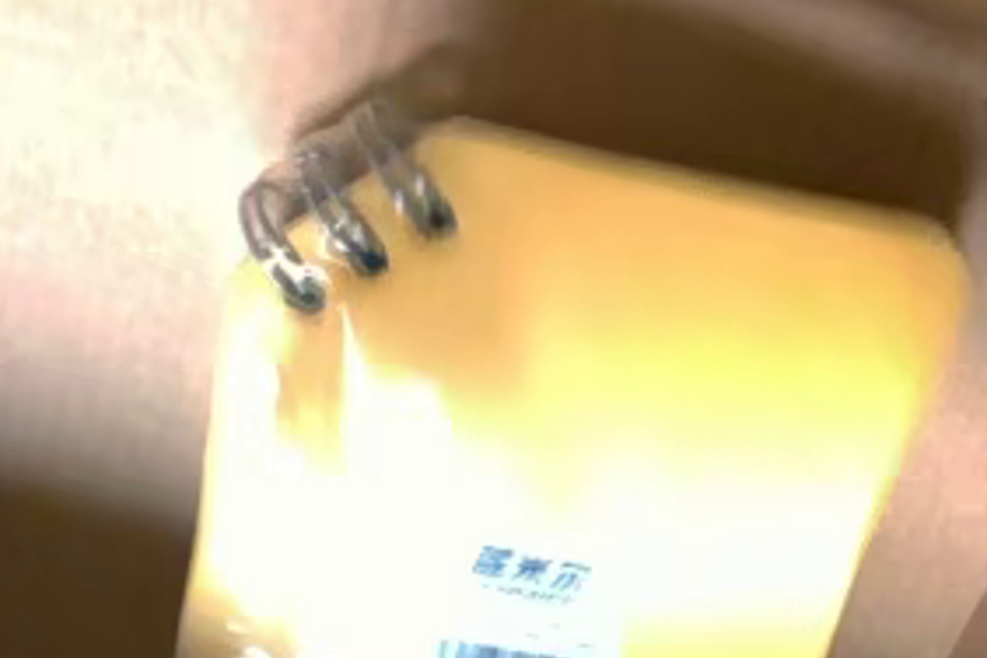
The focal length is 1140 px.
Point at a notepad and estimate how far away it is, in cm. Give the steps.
Position in the image: (575, 519)
Endpoints: (212, 407), (862, 547)
Span in the image = √((862 − 212)² + (547 − 407)²) = 665 px
True span ≈ 7.7 cm
Distance from the camera = focal length × true span / span in the image = 1140 × 7.7 / 665 = 13.2 cm
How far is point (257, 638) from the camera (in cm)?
14.3
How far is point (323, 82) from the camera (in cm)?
13.2
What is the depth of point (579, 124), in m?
0.13
